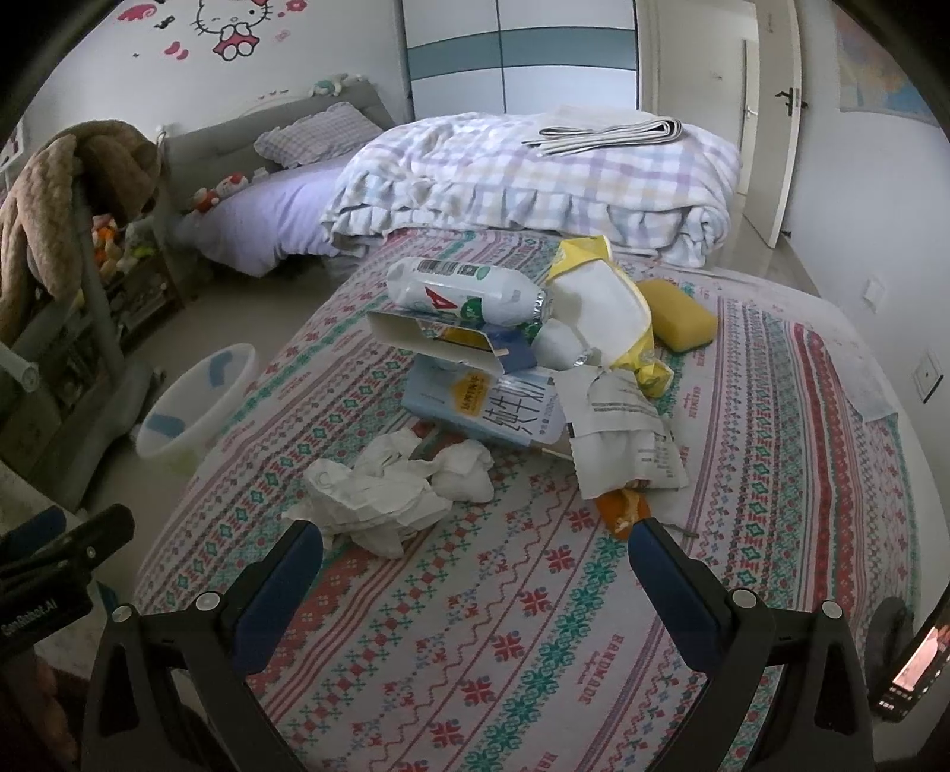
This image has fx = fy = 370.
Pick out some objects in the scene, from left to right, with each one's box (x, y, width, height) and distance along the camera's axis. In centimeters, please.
- white plastic basket: [135, 343, 124, 133]; 37.4 cm
- plaid pillow: [254, 102, 128, 67]; 134.3 cm
- crumpled white tissue: [283, 429, 211, 130]; 17.6 cm
- blue cardboard box: [367, 305, 170, 71]; 18.3 cm
- white plastic bottle: [387, 257, 163, 70]; 21.0 cm
- blue cardboard box: [402, 356, 169, 102]; 21.6 cm
- folded striped cloth: [523, 118, 160, 38]; 37.3 cm
- yellow plastic wrapper: [547, 236, 126, 162]; 23.4 cm
- yellow sponge: [637, 279, 81, 74]; 28.3 cm

